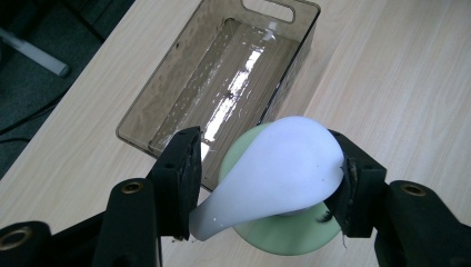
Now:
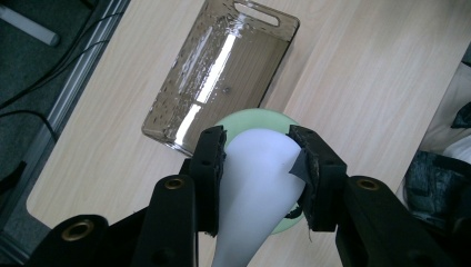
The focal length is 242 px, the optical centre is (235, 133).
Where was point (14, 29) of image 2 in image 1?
[30, 61]
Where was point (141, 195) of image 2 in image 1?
hidden
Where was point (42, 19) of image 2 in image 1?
[57, 52]
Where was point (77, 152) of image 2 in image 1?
[40, 168]
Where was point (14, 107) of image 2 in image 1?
[11, 135]
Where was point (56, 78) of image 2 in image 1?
hidden
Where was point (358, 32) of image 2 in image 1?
[387, 33]
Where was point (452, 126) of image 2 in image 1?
out of view
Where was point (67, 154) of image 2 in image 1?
[28, 169]
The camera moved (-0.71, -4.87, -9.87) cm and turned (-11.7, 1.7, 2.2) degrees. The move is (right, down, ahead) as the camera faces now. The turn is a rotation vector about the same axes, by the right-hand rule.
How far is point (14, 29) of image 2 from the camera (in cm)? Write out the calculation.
Match in image 1: (30, 61)
Lens distortion: small
Without the rotation = (30, 61) rotated by (11.7, -1.7, -2.2) degrees = (-5, 9)
Shift in y = 9 - 29 = -20 px
Pixels from centre = 9 - 133 = -124 px
Depth = (focal length × move down - pixels from centre × move ahead) / shift = (242 × (-4.87) - (-124) × (-9.87)) / (-20) = (-1178.54 - 1223.88) / (-20) = -2402.42 / (-20) = 120.1 cm
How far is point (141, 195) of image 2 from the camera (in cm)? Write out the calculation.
Match in image 1: hidden, so can't triangulate
Estimated depth ≈ 45.2 cm
